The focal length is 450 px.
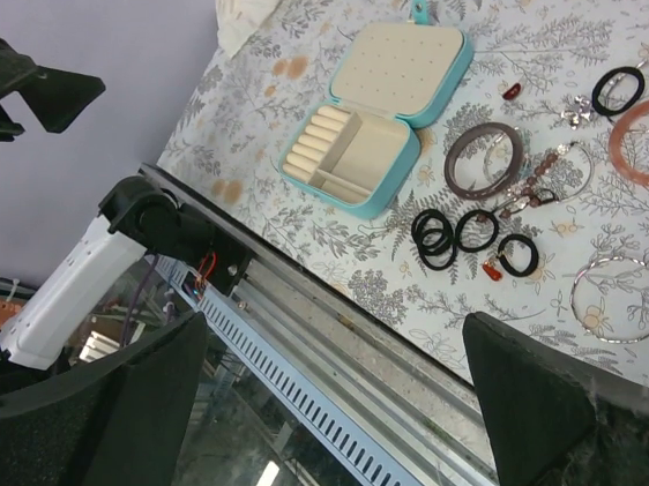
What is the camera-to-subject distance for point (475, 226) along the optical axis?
418 mm

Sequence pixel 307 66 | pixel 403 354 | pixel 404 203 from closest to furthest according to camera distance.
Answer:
pixel 403 354 → pixel 404 203 → pixel 307 66

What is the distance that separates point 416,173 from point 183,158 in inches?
18.11

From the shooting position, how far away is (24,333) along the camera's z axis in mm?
522

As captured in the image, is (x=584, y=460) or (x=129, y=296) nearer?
(x=584, y=460)

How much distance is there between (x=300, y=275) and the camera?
536mm

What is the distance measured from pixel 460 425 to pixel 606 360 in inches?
4.96

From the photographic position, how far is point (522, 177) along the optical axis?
39.9cm

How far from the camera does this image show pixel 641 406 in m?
0.07

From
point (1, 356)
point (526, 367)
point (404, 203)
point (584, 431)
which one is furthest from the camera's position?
point (1, 356)

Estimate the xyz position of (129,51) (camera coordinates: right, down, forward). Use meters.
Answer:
(-0.332, -0.327, 0.786)

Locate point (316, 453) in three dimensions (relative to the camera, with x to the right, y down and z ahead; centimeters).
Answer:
(-0.7, 21.2, 44.7)

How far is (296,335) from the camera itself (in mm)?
509

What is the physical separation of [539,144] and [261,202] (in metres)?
0.35

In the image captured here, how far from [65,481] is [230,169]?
63.9 cm

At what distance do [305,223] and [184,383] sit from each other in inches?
17.10

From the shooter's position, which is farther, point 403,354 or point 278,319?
point 278,319

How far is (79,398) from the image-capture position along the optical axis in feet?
0.25

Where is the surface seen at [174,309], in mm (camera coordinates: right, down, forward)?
(-218, 98, 662)

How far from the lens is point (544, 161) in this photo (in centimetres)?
39.0

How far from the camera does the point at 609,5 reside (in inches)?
15.82

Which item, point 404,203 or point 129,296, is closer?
point 404,203

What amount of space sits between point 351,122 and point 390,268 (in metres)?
0.18
